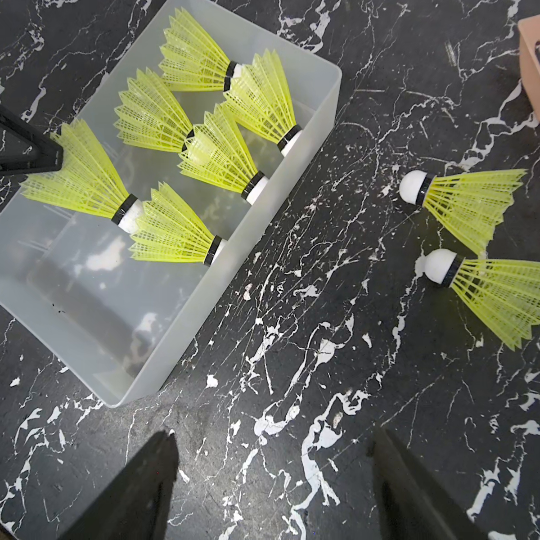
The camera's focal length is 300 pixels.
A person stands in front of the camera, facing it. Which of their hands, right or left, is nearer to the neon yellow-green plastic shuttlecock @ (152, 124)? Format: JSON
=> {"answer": "right"}
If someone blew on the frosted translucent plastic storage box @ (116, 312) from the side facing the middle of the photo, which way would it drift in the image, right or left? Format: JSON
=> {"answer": "left"}
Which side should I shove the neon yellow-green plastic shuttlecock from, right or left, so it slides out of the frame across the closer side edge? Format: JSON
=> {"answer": "right"}
